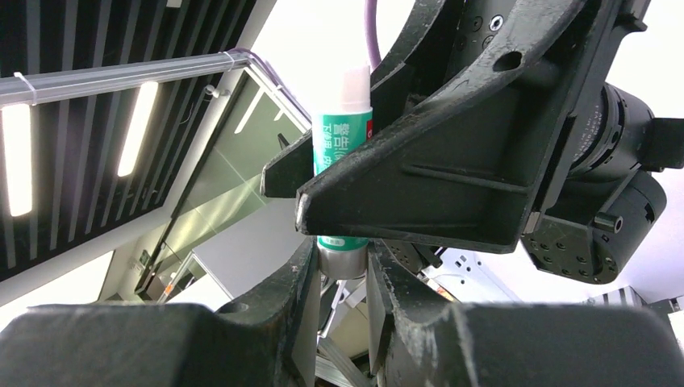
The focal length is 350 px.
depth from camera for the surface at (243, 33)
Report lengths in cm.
280.5

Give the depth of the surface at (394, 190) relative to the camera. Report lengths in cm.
10.8

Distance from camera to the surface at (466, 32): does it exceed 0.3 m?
No

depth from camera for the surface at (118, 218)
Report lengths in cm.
375.8

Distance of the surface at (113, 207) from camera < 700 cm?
Yes

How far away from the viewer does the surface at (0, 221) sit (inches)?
99.5

